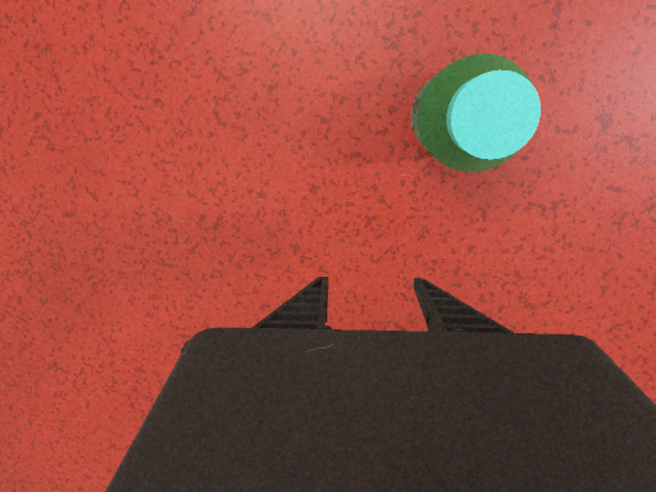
> What offset, measured in the gripper's frame, separates the fingertips from the bottle? In inches, please. Use signs: + is right and up and forward.
(1.4, 2.5, 0.4)
> From the wrist cam's point of view, where is point [388, 54] relative to the gripper's aim, horizontally and vertically? In inches, please. Count right and up as positive.
(0.7, 3.4)
> left or right of the jaws: point [13, 69]
left
> Is the target, point [172, 185], left or right of where the fingers are?
left
> How far back from the lens is point [13, 69]? In inches, please.
10.8
> Measured only along the gripper's pointing direction, how far away from the fingertips is point [172, 185]? In inches, please.
5.4
